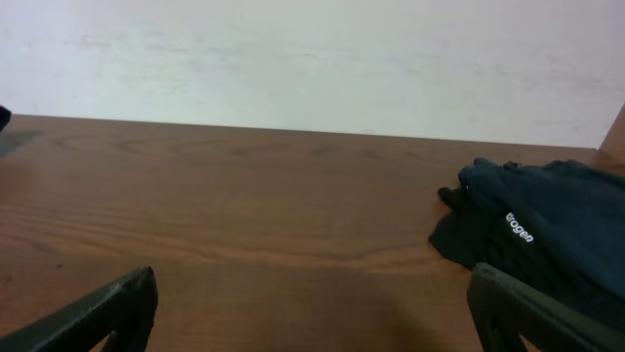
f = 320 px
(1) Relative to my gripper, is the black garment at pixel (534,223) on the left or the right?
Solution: Pretty sure it's right.
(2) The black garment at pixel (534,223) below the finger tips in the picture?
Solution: No.
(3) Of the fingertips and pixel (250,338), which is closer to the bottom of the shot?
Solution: Pixel (250,338) is closer to the bottom edge than the fingertips.
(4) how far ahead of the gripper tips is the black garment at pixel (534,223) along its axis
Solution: Close to 7.8 inches.
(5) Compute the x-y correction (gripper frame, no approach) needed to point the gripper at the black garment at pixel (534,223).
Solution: It's 8.9 inches to the right and 4.1 inches down.
